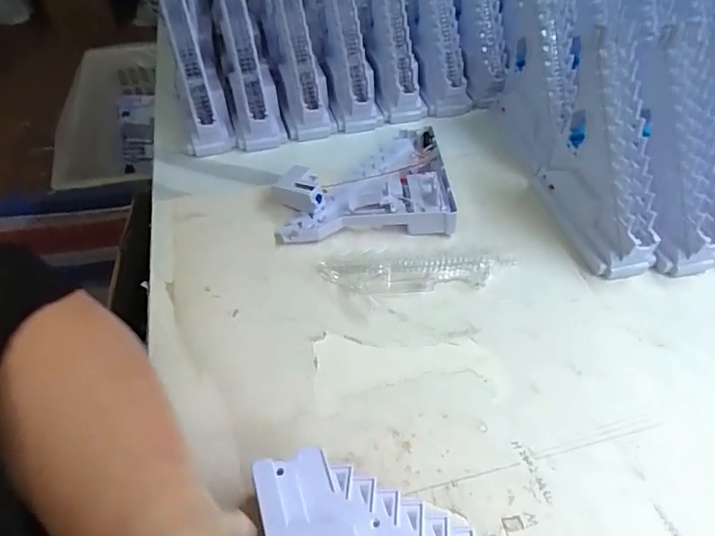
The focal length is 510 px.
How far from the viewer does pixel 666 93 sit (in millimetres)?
400

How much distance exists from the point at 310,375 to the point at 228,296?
0.102 metres

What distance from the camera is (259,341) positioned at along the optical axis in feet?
1.296

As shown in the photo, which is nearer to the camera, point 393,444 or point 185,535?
point 185,535

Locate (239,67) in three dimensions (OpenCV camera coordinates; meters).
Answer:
(-0.121, -0.207, 0.526)

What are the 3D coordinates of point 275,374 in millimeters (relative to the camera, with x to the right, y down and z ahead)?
(-60, 79, 376)

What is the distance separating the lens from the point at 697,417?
350 millimetres

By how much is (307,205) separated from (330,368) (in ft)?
0.527

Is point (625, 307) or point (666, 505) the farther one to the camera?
point (625, 307)

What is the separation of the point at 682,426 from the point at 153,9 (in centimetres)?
222.3

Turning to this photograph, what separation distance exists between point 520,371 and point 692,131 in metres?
0.236

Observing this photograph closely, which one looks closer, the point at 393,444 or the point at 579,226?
the point at 393,444

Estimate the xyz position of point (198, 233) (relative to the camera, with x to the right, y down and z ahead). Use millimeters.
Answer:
(-148, -32, 472)

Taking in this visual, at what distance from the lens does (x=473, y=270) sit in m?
0.427

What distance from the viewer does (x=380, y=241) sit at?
455mm

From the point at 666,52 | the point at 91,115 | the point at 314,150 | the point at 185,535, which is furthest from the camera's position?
the point at 91,115

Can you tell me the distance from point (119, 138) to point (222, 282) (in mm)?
1009

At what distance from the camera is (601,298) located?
1.391ft

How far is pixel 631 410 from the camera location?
1.170 ft

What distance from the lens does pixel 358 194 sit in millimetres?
484

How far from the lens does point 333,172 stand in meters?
0.529

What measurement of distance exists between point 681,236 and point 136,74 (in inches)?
50.83

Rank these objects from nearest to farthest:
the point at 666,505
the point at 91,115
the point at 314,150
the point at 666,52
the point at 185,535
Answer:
the point at 185,535 < the point at 666,505 < the point at 666,52 < the point at 314,150 < the point at 91,115
